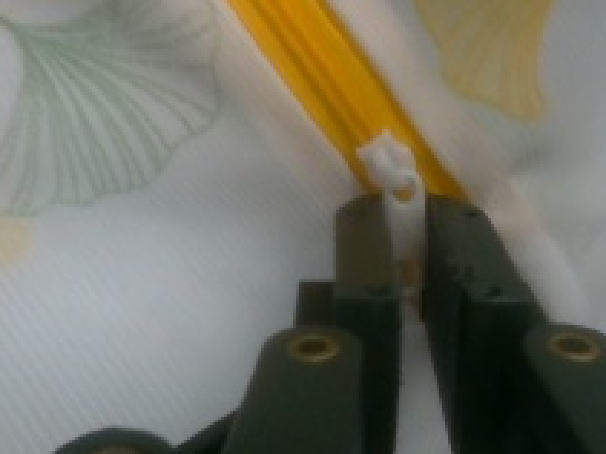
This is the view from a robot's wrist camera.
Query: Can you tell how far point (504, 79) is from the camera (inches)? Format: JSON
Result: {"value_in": 4.9}
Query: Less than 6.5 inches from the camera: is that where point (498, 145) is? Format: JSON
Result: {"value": true}
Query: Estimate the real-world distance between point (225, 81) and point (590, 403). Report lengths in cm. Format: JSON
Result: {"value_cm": 8.0}
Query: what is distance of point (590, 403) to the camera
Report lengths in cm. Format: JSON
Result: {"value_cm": 5.9}
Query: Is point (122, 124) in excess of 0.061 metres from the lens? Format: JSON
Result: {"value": true}
